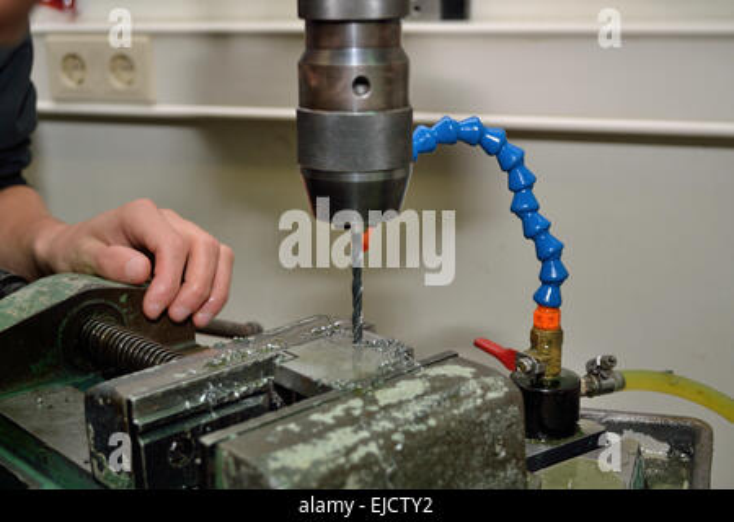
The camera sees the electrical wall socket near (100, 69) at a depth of 5.9ft.
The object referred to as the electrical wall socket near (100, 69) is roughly 0.5ft long.
